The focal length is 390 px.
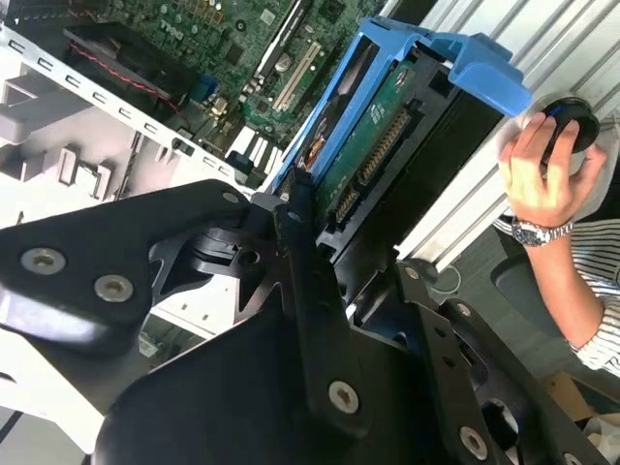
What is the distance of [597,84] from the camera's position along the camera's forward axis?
0.443m

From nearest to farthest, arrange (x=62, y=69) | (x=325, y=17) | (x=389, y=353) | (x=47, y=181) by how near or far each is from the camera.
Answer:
(x=389, y=353), (x=62, y=69), (x=325, y=17), (x=47, y=181)

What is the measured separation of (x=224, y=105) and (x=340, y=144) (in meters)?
0.322

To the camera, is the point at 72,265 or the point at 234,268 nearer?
the point at 72,265

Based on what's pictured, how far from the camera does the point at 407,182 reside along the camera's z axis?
0.118 meters

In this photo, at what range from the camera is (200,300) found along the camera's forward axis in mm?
646

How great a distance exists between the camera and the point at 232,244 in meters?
0.115

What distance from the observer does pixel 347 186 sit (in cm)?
12.5

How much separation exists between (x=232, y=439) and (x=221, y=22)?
0.443 meters

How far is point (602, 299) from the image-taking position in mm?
624

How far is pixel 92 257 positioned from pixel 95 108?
1.605ft

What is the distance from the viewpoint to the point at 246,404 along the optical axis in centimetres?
6.2

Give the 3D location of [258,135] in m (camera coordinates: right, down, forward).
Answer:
(-0.060, -0.115, 0.463)

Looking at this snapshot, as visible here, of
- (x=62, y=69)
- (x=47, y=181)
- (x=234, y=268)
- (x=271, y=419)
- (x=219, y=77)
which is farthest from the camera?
(x=47, y=181)

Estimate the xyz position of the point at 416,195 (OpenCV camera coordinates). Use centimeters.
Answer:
(3.3, -1.1, 11.9)

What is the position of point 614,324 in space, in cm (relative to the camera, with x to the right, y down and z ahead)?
(48.2, 14.7, 59.7)

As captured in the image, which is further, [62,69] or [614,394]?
[614,394]

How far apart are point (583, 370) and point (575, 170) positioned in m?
1.985

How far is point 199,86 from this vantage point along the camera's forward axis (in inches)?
16.56

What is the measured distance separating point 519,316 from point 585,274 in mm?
1123

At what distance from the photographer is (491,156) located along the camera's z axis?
0.495 m

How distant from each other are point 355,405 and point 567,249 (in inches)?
22.91

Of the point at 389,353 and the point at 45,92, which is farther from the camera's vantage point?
the point at 45,92
